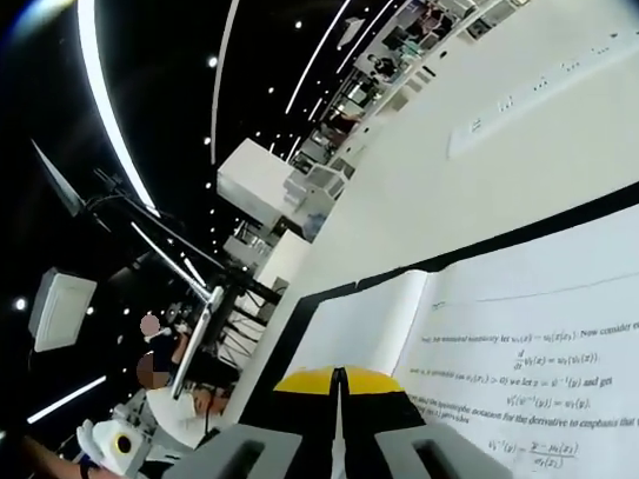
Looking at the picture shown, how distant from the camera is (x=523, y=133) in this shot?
0.363ft

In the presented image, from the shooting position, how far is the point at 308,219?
4.184m

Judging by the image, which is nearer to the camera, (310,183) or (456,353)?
(456,353)

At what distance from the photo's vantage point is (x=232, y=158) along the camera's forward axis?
14.810 ft

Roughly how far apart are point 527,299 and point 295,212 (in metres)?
4.359

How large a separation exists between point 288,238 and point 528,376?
196.0 cm

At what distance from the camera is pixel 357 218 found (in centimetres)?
35.6

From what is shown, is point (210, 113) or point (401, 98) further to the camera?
point (210, 113)

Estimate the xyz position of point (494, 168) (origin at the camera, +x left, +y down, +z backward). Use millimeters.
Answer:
(-110, -48, -125)

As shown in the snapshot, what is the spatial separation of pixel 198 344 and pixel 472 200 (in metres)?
0.513

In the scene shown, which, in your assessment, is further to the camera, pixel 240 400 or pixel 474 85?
pixel 240 400

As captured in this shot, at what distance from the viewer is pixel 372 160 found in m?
0.559

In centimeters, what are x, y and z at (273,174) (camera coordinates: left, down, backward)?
(86.7, -122.4, -453.2)

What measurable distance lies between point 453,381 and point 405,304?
0.056 m

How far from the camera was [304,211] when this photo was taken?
167.59 inches

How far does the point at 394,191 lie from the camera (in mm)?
277

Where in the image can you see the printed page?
(559,351)

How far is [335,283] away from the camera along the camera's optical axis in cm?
26.5
